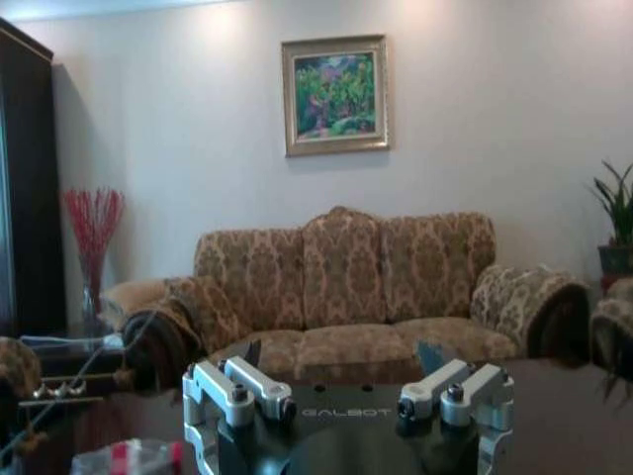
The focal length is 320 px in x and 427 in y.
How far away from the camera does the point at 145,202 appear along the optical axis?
2491 mm

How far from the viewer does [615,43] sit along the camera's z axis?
7.550 ft

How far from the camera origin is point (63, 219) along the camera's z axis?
251.6cm

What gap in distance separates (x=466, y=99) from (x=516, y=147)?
44.9 cm

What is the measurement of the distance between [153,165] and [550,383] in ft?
8.58

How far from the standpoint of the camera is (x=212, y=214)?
2.46m

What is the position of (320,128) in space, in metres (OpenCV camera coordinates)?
(0.009, -0.636, 2.404)

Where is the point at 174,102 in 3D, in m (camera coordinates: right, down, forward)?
(-1.123, -0.809, 2.481)

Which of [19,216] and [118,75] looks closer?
[19,216]

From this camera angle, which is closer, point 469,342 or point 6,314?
point 469,342

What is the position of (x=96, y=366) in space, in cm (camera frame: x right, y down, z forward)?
(-113.0, 47.4, 161.3)

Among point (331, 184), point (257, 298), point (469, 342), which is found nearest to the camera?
point (469, 342)

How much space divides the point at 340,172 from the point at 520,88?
138.6 cm

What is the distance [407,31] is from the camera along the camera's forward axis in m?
2.39

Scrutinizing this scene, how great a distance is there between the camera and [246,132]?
2449mm

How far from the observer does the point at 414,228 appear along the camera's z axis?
2.09 m

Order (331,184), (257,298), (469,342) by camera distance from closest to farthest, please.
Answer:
(469,342) → (257,298) → (331,184)

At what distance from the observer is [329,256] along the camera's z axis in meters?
2.13

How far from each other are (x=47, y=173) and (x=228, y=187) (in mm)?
1349

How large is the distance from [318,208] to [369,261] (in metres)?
0.54

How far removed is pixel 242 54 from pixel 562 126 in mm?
2386

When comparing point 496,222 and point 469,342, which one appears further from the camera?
point 496,222

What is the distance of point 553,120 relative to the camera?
2.31 metres
